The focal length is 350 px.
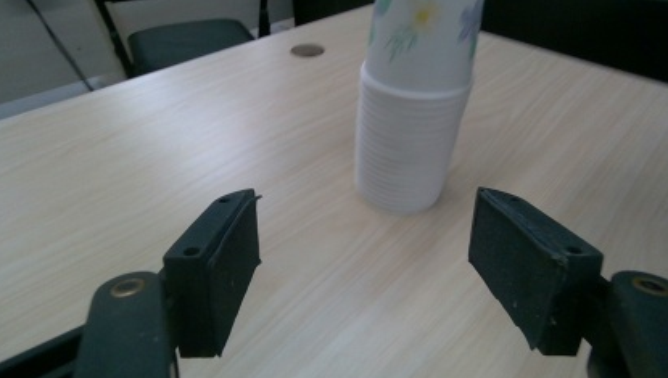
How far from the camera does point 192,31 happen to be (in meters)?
1.145

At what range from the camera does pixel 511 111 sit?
38.4 cm

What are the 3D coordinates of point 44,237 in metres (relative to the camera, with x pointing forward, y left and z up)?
(0.256, 0.216, -0.036)

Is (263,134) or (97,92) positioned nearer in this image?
(263,134)

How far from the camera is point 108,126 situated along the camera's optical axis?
1.186 ft

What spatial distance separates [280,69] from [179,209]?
25.5 centimetres

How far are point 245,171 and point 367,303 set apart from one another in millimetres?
161

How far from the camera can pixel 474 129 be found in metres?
0.358

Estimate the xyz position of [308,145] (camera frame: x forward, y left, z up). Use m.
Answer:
(0.338, 0.025, 0.042)

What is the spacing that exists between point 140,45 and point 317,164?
102.6cm

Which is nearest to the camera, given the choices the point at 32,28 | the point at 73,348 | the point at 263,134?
the point at 73,348

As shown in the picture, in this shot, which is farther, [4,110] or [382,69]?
[4,110]

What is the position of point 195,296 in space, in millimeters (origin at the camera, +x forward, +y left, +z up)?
(69, 28, -21)

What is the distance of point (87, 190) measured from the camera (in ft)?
0.957

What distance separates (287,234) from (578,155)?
28.2 centimetres

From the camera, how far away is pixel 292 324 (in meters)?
0.210

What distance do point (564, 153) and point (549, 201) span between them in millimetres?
77

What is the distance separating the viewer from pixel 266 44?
0.518 m

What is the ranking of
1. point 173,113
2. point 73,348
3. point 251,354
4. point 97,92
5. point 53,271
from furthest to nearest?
point 97,92, point 173,113, point 53,271, point 251,354, point 73,348

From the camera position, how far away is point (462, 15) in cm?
18.3

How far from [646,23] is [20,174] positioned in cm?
83.1

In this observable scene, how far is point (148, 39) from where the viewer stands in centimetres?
109.9

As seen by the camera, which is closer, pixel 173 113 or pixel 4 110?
pixel 173 113
